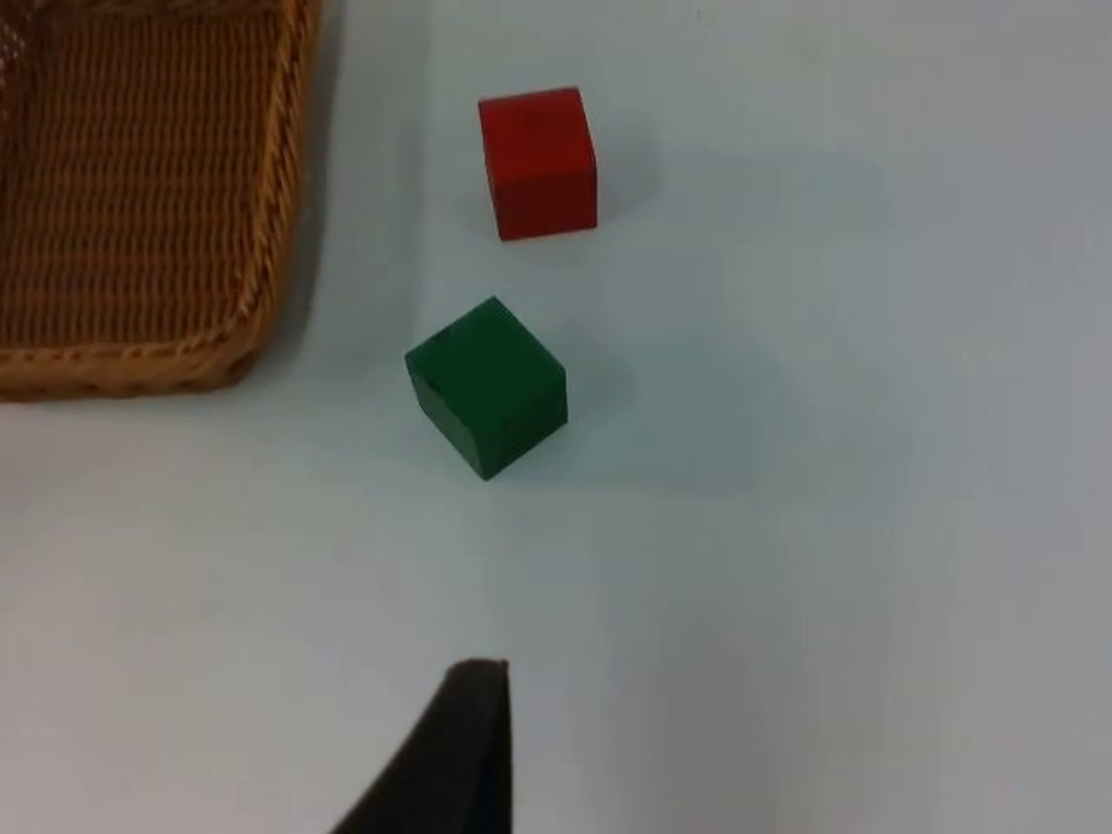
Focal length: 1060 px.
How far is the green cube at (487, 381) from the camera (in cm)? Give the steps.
Actual size ≈ 6.5 cm
Endpoints: (447, 328), (535, 445)
Size in the image = √((535 − 447)² + (445 − 328)²) = 146 px
Depth = focal length × actual size / size in the image = 1060 × 6.5 / 146 = 47.2 cm
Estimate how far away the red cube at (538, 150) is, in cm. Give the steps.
Actual size ≈ 6.6 cm
Endpoints: (531, 95), (551, 234)
Size in the image = √((551 − 531)² + (234 − 95)²) = 140 px
Depth = focal length × actual size / size in the image = 1060 × 6.6 / 140 = 50.0 cm
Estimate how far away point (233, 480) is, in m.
0.47
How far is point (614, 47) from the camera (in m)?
0.59
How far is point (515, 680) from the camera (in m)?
0.43
